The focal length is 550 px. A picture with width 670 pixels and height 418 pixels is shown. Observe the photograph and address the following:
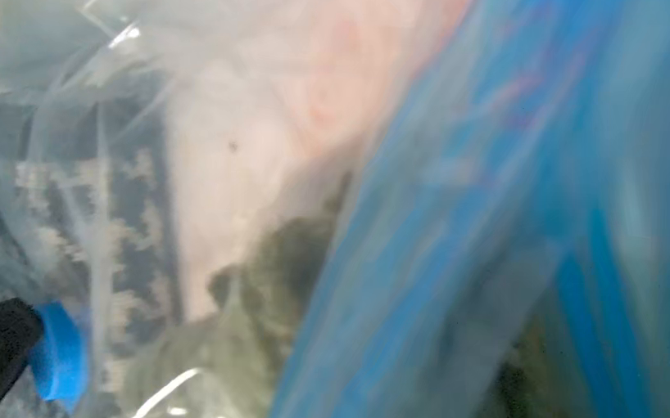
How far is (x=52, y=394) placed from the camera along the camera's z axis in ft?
0.733

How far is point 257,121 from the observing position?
6.43 inches

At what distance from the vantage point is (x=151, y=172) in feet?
0.664

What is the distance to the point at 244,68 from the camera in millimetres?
166

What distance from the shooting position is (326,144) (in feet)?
0.459

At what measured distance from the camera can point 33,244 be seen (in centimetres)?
24.4

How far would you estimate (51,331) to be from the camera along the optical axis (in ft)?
0.744

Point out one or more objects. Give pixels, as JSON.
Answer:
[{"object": "valve cap", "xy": [61, 362]}]
